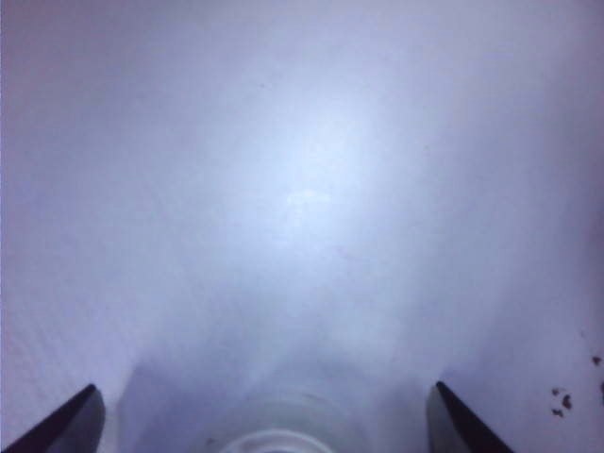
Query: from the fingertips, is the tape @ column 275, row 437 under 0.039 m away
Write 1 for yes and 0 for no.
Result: 1
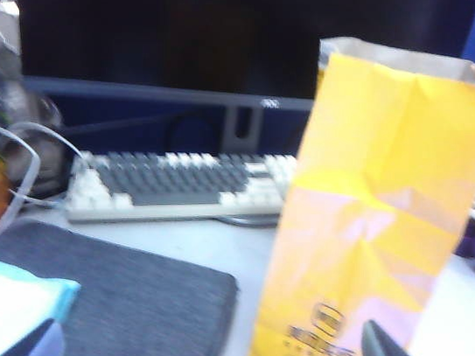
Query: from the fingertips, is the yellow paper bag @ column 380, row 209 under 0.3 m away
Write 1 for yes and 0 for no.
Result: 1
